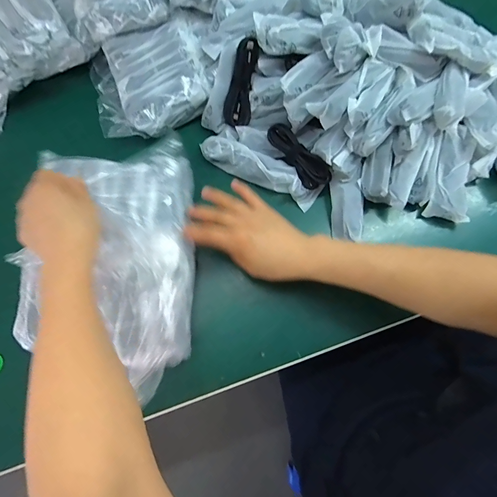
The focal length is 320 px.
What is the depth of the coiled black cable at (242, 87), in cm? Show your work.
Endpoints: (247, 37), (235, 126)
True size ≈ 12.5 cm
Size in the image = √((247 − 235)² + (126 − 37)²) = 90 px
Depth = focal length × true size / size in the image = 320 × 12.5 / 90 = 44.4 cm
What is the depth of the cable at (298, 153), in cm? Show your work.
Endpoints: (274, 124), (323, 185)
True size ≈ 10.8 cm
Size in the image = √((323 − 274)² + (185 − 124)²) = 78 px
Depth = focal length × true size / size in the image = 320 × 10.8 / 78 = 44.3 cm
